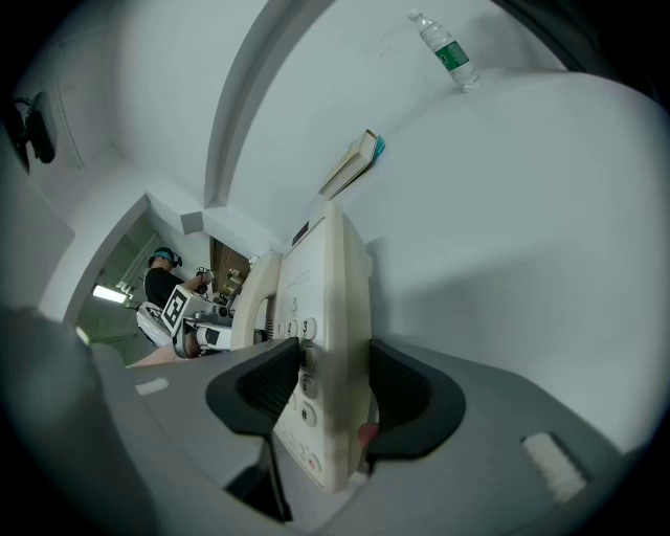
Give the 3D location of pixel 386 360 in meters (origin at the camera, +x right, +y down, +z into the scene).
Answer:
(0.027, 0.051, 0.074)

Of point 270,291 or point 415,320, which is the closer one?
point 415,320

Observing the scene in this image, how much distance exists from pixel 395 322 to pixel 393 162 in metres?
0.33

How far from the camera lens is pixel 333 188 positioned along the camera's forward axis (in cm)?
48.4

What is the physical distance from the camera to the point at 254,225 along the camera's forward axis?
1.43 metres

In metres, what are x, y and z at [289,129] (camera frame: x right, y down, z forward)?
(-0.248, -0.720, 0.671)

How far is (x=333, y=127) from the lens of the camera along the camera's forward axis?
24.76 inches

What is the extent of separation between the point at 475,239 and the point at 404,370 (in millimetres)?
109

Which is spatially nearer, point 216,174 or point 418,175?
point 418,175

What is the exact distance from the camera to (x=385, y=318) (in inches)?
5.24

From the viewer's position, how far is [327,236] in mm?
106

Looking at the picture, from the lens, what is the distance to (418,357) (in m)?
0.07

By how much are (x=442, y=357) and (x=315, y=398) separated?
0.240 ft

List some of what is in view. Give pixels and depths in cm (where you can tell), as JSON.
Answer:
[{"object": "water bottle", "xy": [444, 50]}, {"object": "telephone", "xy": [330, 304], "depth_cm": 9.2}, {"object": "thin book", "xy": [355, 162], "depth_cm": 38.0}]

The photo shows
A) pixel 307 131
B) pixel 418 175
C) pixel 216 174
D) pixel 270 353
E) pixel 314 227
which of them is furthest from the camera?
pixel 216 174

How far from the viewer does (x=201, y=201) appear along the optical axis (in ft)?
3.67

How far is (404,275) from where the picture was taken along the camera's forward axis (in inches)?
5.55

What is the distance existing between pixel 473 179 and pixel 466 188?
15 millimetres
